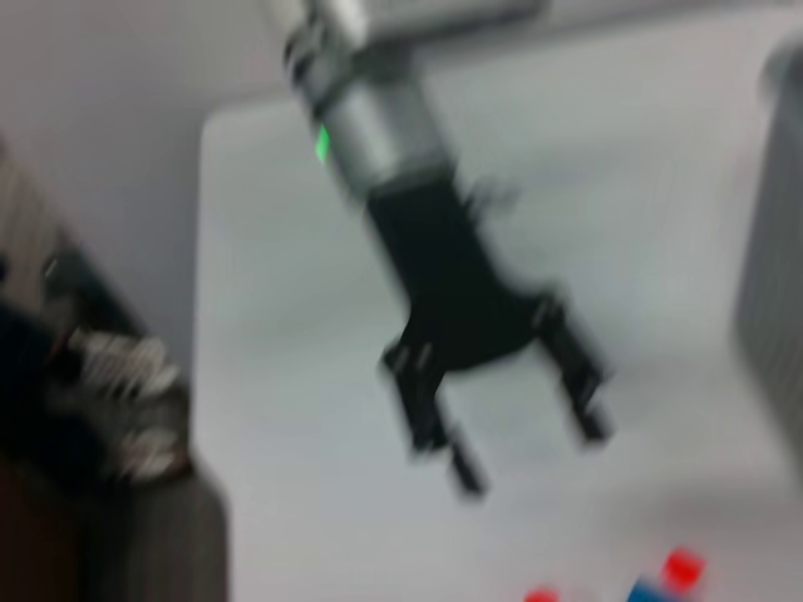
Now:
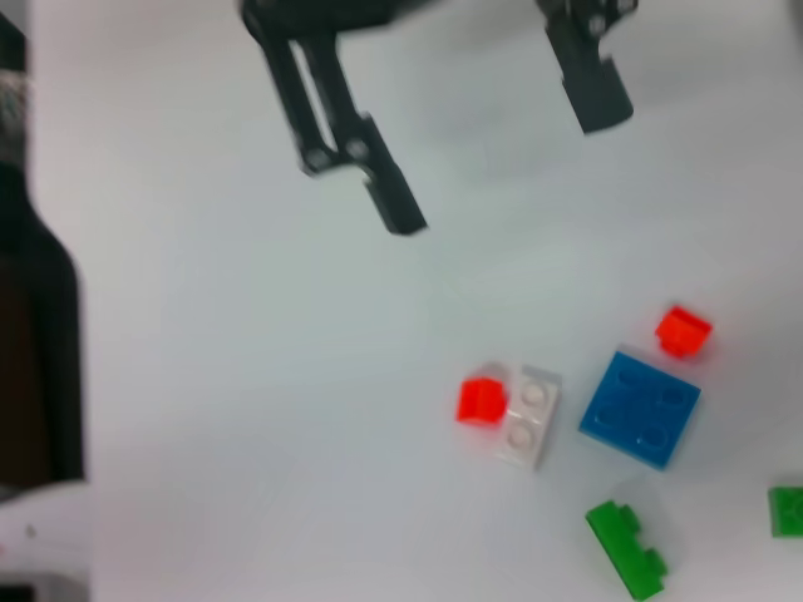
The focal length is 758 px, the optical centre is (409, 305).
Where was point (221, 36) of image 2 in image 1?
[336, 343]
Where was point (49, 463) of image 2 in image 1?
out of view
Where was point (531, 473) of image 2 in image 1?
out of view
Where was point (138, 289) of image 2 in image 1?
[263, 525]
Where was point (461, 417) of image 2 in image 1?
out of view
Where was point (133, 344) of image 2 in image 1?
[257, 568]
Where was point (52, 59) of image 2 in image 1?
[209, 350]
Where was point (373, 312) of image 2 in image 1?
[443, 554]
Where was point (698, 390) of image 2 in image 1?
out of view
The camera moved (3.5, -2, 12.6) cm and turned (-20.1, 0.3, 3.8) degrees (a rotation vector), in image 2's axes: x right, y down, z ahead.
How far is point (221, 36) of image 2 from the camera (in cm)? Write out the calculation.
Same point in image 1: (336, 343)
Lens distortion: small
Without the rotation = (336, 343) rotated by (20.1, -0.3, -3.8) degrees = (322, 75)
Disparity in x = 322 − 221 = 101 px
Pixels from centre = 322 − 409 = -87 px
Depth = (focal length × move right − pixels from centre × move ahead) / disparity = (758 × 3.5 − (-87) × 12.6) / 101 = (2653 − (-1096.2)) / 101 = 3749.2 / 101 = 37.1 cm
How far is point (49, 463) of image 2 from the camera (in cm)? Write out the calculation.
Same point in image 1: out of view, so can't triangulate
Depth by eye ≈ 113.1 cm
